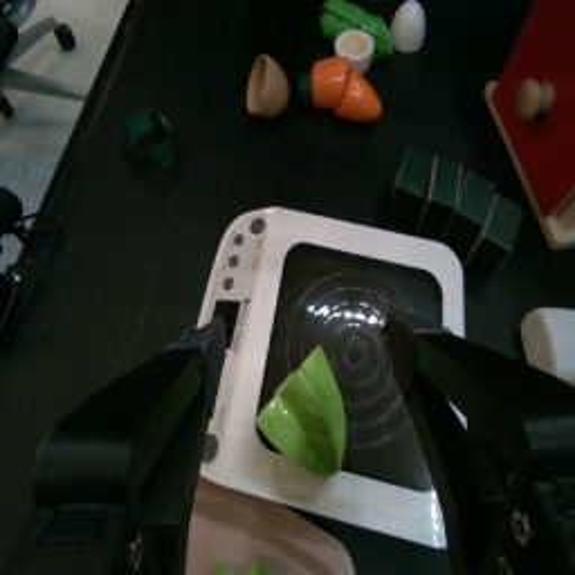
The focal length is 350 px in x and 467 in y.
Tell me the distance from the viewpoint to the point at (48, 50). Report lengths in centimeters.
144.1 cm
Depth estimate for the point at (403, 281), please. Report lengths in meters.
0.264 m
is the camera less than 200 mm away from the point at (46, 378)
No
